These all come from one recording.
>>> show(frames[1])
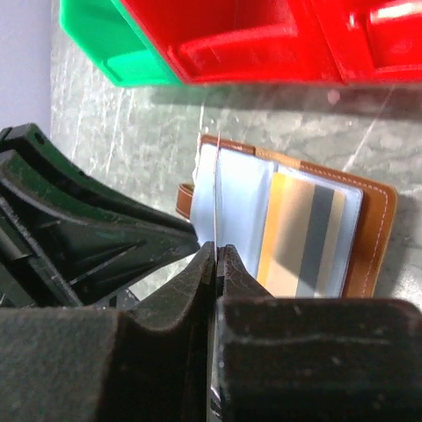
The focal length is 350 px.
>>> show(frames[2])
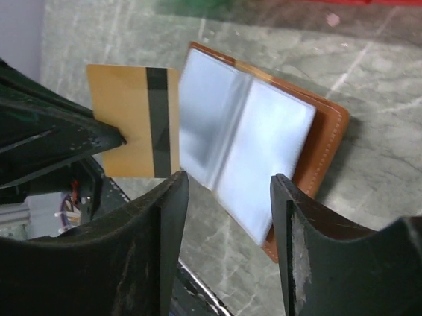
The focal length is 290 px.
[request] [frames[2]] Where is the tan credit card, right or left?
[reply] left
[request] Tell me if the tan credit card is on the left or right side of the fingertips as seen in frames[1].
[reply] right
